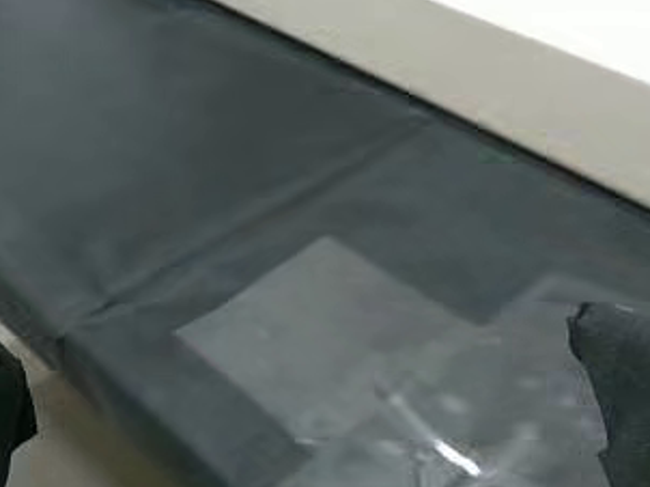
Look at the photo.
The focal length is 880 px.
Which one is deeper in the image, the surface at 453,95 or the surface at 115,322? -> The surface at 453,95.
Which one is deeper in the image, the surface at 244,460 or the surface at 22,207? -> The surface at 22,207.
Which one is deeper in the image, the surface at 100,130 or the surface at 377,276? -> The surface at 100,130.
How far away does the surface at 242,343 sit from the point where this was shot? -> 22.4 cm.
